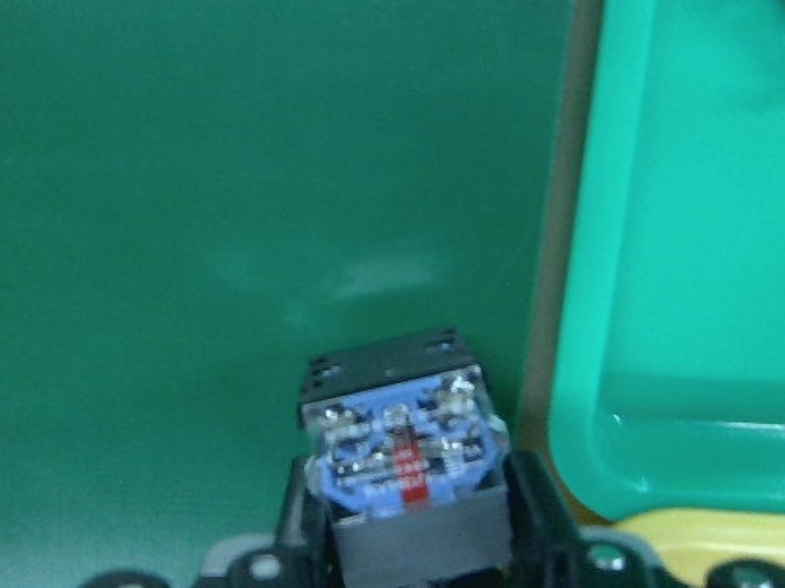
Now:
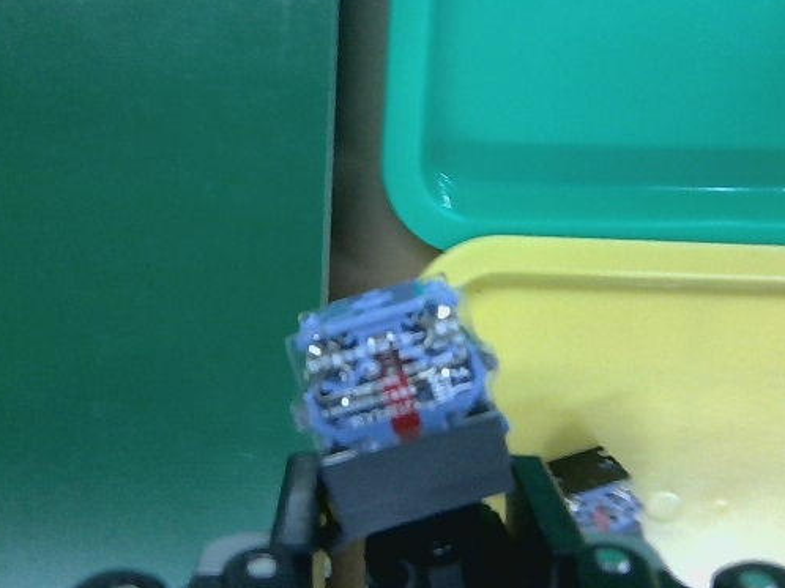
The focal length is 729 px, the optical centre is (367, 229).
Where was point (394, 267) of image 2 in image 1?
hidden
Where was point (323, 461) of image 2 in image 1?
moved
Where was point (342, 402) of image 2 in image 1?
moved
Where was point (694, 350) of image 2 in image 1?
out of view
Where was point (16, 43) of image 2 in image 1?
[159, 340]
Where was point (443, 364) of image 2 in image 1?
moved
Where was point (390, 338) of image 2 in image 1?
moved
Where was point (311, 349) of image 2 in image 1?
moved
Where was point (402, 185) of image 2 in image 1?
[571, 447]
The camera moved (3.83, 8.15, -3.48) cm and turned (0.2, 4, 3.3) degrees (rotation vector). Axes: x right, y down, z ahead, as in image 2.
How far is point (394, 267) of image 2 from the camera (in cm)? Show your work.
Same point in image 1: hidden, so can't triangulate
Depth by eye ≈ 29.9 cm
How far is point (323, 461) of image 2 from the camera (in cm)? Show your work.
Same point in image 1: it moved, so can't triangulate
Depth by eye ≈ 13.4 cm
